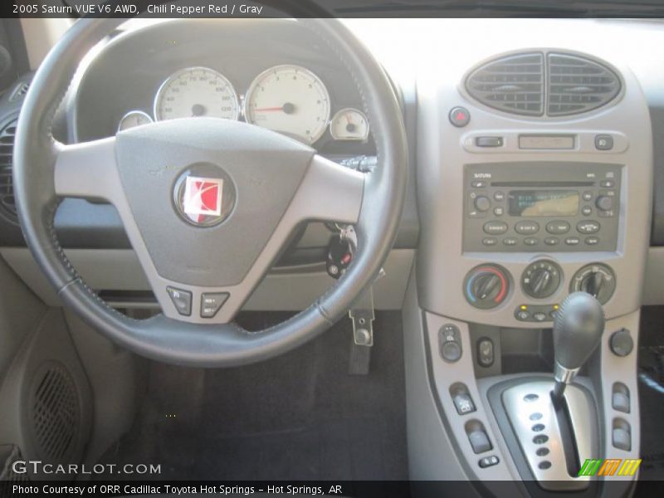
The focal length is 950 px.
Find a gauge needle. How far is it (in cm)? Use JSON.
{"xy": [282, 108], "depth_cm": 116.4}
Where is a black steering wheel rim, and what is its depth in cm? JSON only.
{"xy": [166, 328], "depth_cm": 97.0}
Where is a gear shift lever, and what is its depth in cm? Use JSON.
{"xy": [574, 337], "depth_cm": 98.0}
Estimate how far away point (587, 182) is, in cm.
111.7
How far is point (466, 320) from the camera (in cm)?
114.1
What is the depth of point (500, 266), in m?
1.119
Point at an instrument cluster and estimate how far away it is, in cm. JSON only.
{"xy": [257, 104], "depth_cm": 116.7}
